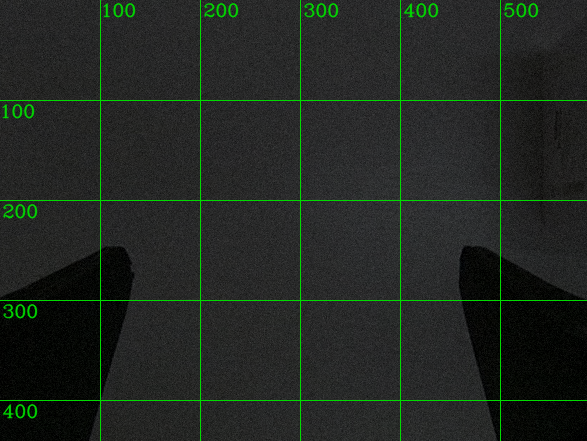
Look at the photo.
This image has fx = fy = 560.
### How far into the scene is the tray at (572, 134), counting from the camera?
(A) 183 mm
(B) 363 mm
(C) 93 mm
(B) 363 mm

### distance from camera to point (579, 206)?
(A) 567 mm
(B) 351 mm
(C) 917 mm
(B) 351 mm

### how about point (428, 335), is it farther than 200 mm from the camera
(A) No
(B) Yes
(B) Yes

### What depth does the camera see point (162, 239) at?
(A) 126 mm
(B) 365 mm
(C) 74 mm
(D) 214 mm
(B) 365 mm

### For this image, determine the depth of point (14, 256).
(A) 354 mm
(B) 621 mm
(A) 354 mm

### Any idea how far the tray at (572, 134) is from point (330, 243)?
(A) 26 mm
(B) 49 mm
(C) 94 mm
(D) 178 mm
(D) 178 mm

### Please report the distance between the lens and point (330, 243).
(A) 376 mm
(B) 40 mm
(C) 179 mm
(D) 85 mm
(A) 376 mm

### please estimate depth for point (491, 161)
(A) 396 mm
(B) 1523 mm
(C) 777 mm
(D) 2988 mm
(A) 396 mm

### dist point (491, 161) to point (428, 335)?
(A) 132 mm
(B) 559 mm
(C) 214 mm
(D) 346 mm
(A) 132 mm

